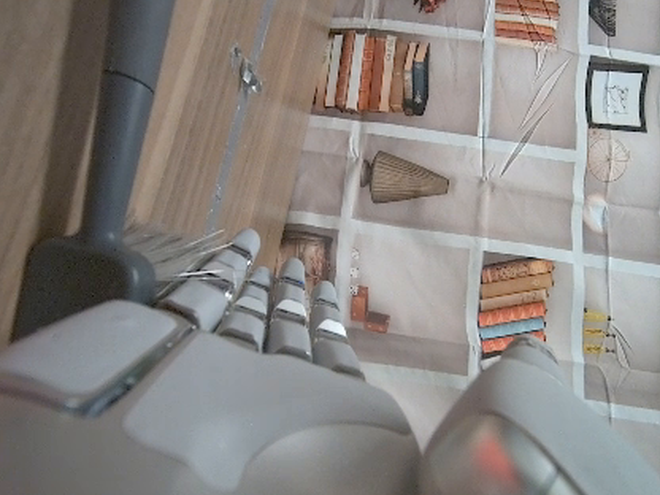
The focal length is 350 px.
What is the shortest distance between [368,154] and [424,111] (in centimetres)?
11.0

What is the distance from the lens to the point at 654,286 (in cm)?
49.1

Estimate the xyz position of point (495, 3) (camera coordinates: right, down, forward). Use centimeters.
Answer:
(27.4, -36.8, 60.1)

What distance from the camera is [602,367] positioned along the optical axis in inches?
18.67

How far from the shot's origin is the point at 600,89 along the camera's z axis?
0.56 metres

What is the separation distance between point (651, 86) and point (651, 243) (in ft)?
0.76

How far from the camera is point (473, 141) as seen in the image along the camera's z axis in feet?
1.81

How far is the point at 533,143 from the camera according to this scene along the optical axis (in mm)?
545

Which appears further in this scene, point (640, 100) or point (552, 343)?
point (640, 100)

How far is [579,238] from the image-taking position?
0.51 meters

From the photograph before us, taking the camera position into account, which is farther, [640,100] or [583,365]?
[640,100]

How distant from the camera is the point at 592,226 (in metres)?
0.51

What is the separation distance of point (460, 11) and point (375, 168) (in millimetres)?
290

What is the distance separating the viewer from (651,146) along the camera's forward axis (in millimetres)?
531

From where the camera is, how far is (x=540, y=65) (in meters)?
0.57

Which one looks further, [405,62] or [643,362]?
[405,62]

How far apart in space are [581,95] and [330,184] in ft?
1.34

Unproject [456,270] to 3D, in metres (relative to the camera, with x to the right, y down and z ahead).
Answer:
(0.186, 0.033, 0.515)

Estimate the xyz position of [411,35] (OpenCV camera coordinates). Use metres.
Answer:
(0.135, -0.321, 0.602)

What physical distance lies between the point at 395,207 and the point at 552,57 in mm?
338

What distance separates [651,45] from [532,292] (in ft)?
1.37
